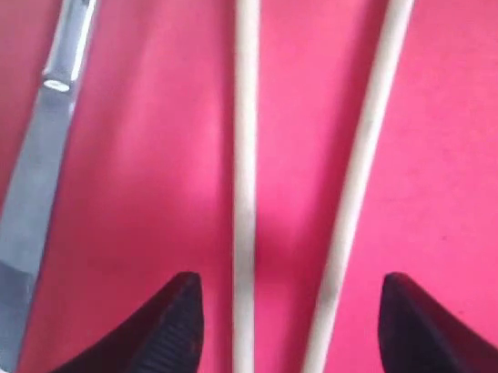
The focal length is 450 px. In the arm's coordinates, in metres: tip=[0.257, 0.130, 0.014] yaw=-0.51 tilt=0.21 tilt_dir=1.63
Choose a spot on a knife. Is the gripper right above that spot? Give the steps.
Knife: at (25, 216)
Going straight down, the gripper lands at: (301, 274)
Error right in the image ~ -0.092 m
Error up in the image ~ 0.015 m
Image right, in the arm's axes = (cos(yaw), sin(yaw)) = (cos(-0.51), sin(-0.51)) = (0.873, -0.488)
Image up, in the arm's axes = (-sin(yaw), cos(yaw)) = (0.488, 0.873)
Move = error right * image right + error up * image up = -0.092 * (0.873, -0.488) + 0.015 * (0.488, 0.873) = (-0.073, 0.058) m
Goal = tip + move = (0.257, 0.130) + (-0.073, 0.058) = (0.184, 0.188) m
Length of the move = sqrt((-0.073)**2 + 0.058**2) = 0.093 m
Lined up (within 0.02 m)? 0.093 >= 0.02, so no
